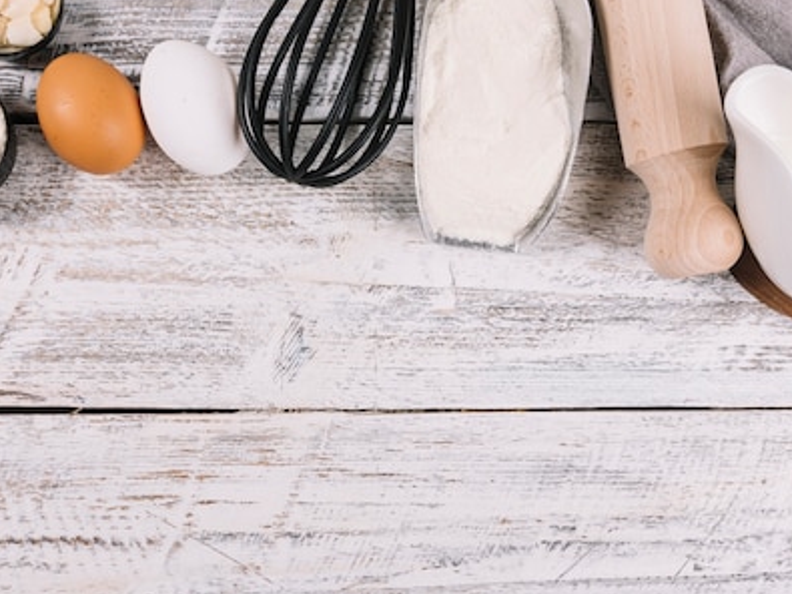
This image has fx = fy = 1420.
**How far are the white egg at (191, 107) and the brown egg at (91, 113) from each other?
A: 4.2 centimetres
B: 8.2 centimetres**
A

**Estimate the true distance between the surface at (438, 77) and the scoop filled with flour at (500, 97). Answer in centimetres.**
2.8 centimetres

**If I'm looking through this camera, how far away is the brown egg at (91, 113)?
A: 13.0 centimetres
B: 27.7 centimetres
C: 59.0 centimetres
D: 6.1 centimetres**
C

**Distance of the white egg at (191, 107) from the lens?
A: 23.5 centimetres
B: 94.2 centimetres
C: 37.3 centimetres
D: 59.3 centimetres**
D

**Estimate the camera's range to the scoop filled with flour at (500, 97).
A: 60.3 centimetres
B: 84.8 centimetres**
A

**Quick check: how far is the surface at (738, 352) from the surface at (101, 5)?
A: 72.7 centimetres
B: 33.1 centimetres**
B

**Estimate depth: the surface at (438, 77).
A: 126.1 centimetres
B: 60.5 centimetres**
B

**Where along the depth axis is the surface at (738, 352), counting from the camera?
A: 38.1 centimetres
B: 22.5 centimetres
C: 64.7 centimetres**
C

